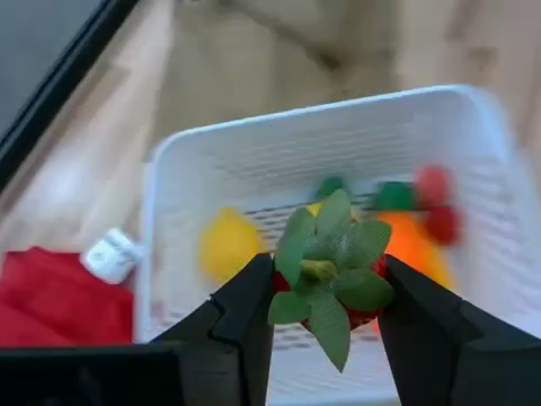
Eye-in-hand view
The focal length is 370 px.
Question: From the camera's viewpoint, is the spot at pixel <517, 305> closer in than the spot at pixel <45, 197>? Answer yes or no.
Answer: yes

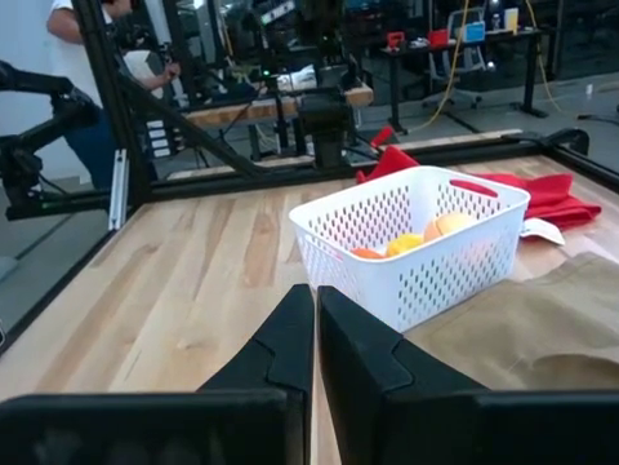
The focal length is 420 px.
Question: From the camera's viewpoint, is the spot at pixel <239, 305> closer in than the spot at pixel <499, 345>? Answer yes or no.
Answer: no

